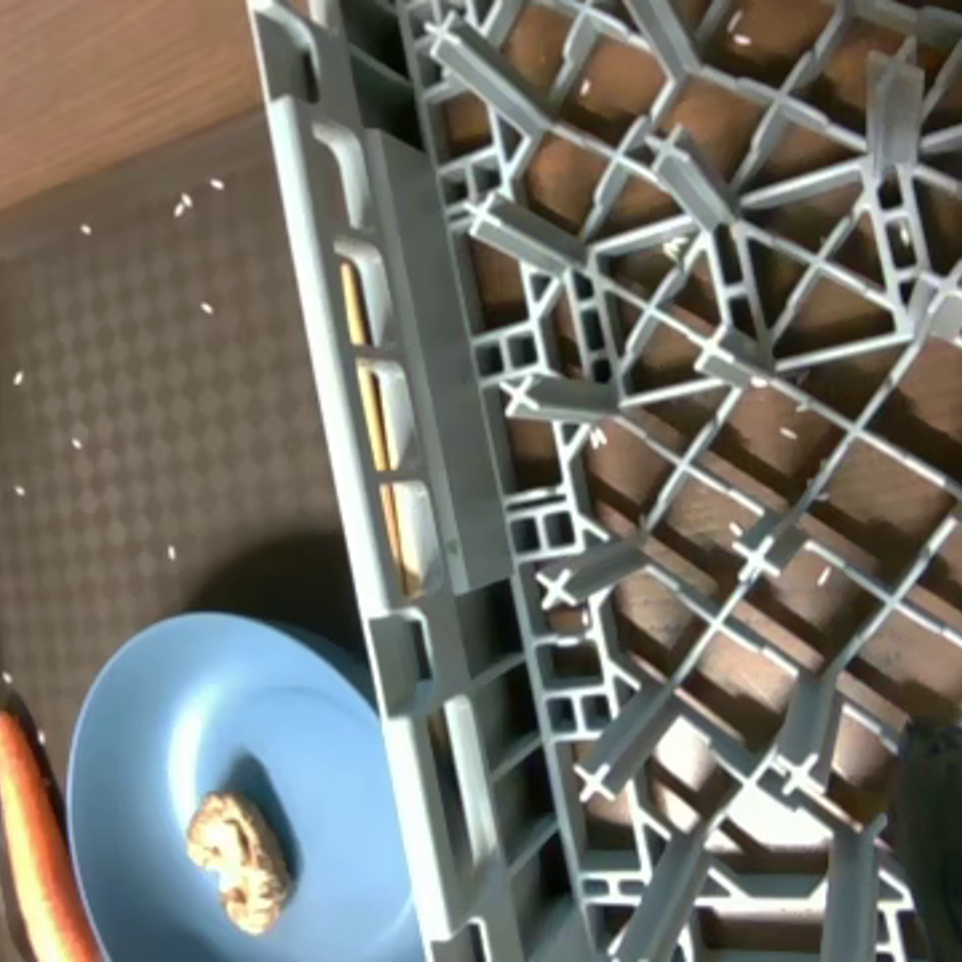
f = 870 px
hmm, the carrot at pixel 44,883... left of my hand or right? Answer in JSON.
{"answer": "left"}
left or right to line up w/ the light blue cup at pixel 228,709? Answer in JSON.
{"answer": "left"}
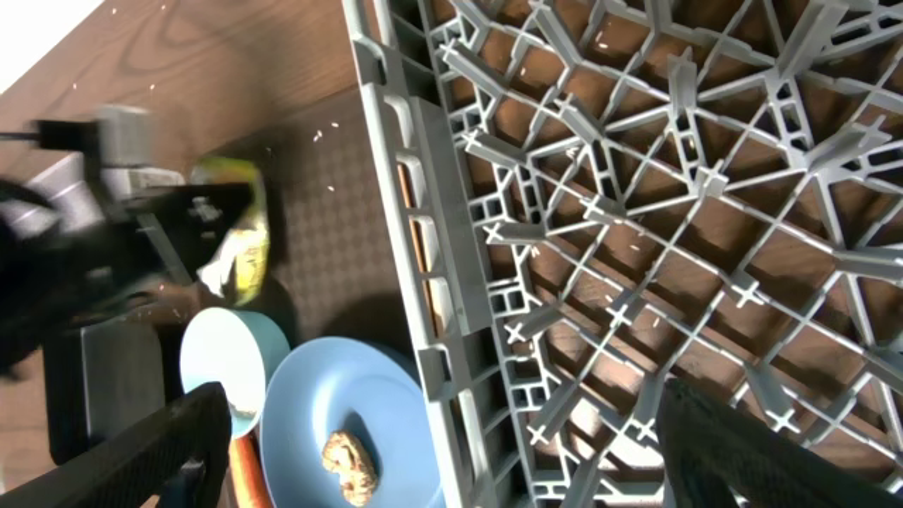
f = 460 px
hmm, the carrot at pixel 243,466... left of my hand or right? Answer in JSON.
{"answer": "left"}
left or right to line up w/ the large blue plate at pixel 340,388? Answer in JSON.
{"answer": "left"}
